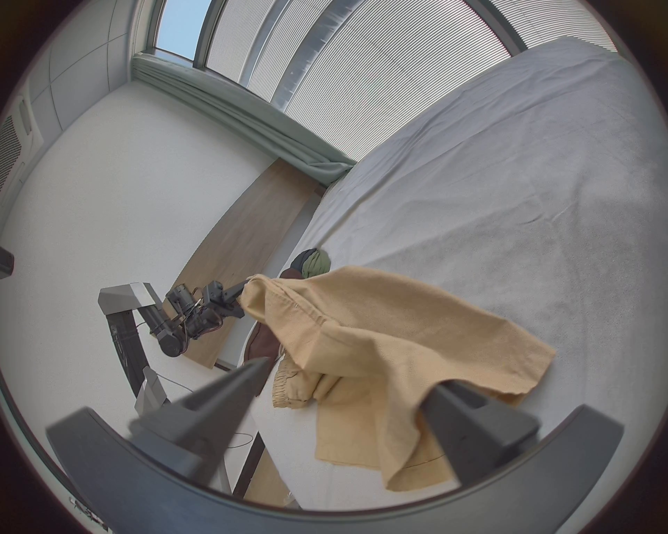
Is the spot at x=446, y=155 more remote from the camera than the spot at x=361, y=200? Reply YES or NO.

NO.

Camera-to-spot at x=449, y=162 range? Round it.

Around 32 centimetres.

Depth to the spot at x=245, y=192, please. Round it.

Estimated at 108 centimetres.

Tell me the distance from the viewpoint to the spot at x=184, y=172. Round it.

Around 90 centimetres.

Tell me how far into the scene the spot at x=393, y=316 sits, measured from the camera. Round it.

20 centimetres or so.

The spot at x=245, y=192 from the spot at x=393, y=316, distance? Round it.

~123 centimetres

